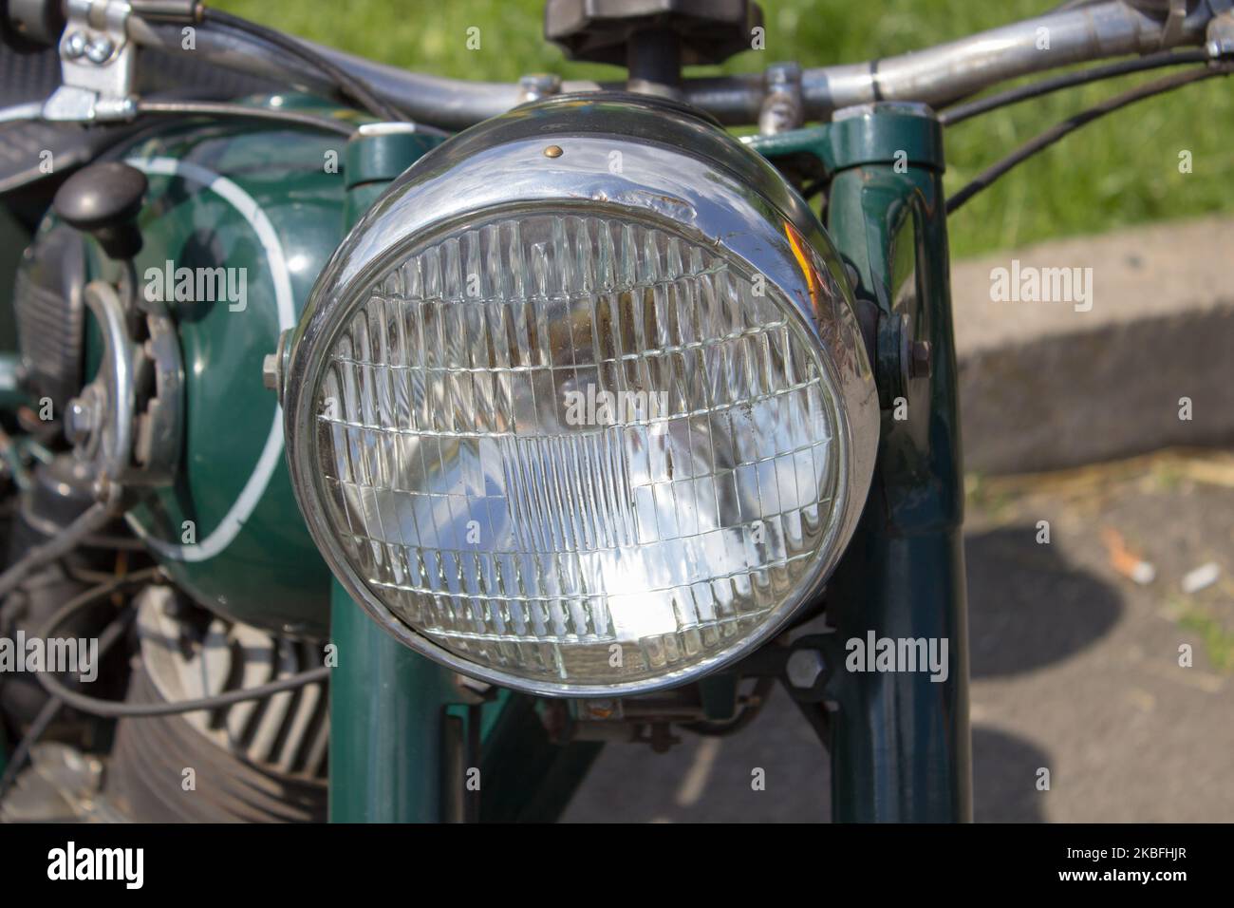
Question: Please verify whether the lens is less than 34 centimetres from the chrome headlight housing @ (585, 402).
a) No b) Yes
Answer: a

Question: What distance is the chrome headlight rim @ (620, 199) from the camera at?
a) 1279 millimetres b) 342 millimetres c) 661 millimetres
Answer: c

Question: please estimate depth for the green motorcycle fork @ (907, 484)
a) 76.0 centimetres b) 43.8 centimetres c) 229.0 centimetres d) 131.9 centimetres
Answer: a

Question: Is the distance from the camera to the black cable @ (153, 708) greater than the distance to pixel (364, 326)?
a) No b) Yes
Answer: b

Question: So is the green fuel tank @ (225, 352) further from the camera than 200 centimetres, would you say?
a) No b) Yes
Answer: a

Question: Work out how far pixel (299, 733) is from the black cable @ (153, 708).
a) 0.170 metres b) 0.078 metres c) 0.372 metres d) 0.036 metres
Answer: b

